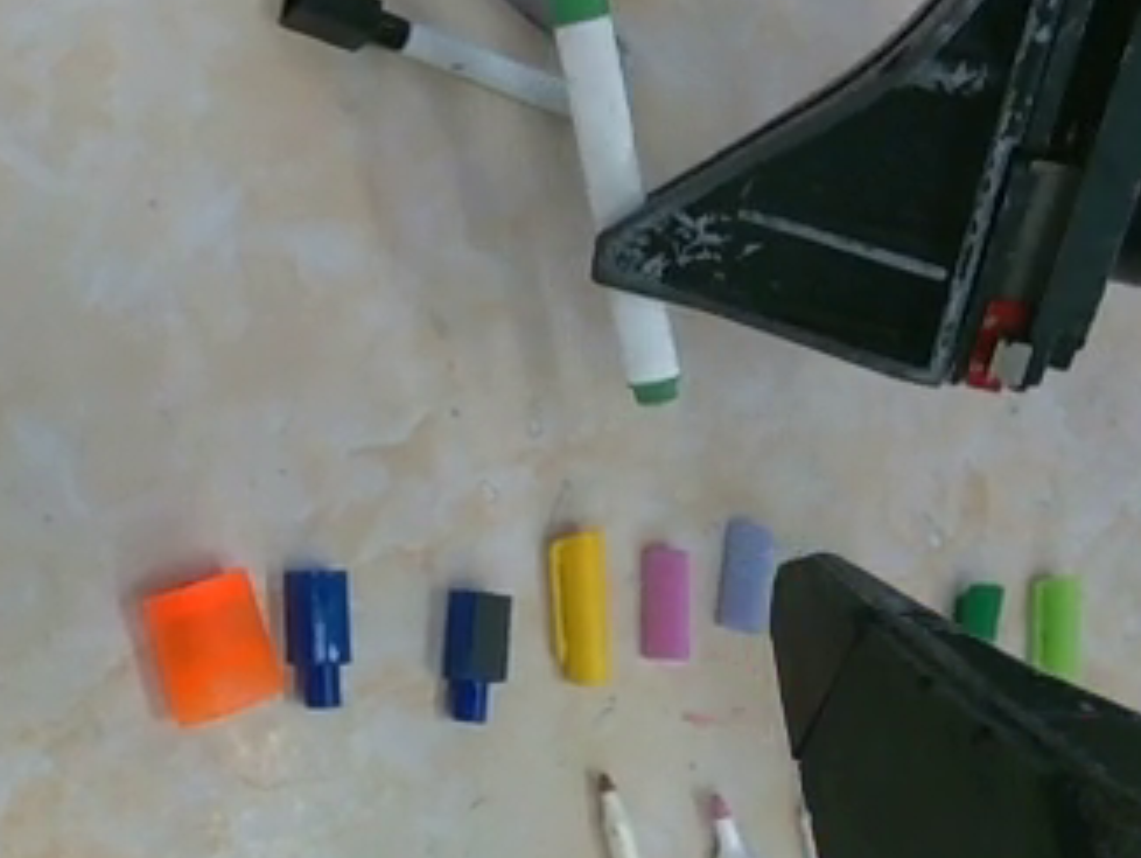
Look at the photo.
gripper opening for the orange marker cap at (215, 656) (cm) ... 2.6
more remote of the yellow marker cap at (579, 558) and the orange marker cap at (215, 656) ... yellow marker cap
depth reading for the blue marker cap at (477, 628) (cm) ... 34.6
